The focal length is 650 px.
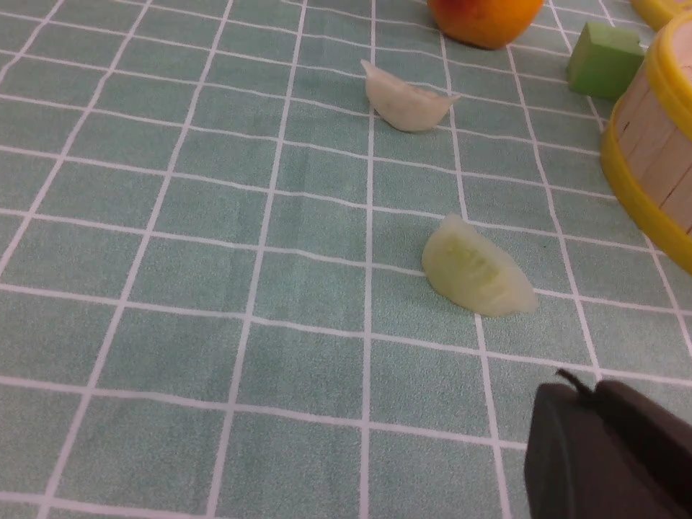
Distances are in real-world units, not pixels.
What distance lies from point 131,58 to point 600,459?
35.7 centimetres

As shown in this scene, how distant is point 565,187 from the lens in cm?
36.8

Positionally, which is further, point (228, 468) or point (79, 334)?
point (79, 334)

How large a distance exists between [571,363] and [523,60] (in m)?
0.263

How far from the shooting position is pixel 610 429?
9.9 centimetres

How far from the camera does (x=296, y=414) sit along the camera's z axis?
0.778ft

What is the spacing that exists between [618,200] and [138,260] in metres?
0.259

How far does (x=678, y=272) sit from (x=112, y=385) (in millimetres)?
273

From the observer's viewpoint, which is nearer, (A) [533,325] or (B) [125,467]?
(B) [125,467]

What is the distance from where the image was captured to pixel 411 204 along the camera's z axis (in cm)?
33.2

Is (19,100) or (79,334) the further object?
(19,100)

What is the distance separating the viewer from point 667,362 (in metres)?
0.289

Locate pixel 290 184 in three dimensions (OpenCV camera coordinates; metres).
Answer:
(-0.028, -0.037, 0.325)

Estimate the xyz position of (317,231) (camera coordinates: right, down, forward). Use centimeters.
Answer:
(-1.3, -1.3, 30.5)

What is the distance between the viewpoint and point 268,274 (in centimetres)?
28.0

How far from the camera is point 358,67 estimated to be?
1.370ft

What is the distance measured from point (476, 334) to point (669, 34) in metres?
0.218

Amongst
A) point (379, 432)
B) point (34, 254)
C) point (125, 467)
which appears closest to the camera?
point (125, 467)

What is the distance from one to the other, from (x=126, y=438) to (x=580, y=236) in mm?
240

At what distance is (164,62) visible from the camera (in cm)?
38.1

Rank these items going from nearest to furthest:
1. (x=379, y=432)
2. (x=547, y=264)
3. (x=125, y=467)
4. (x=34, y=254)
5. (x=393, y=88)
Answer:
(x=125, y=467) < (x=379, y=432) < (x=34, y=254) < (x=547, y=264) < (x=393, y=88)

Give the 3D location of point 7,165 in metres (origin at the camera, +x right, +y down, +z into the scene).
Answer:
(-0.155, -0.043, 0.298)

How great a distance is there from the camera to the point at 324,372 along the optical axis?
0.252 meters
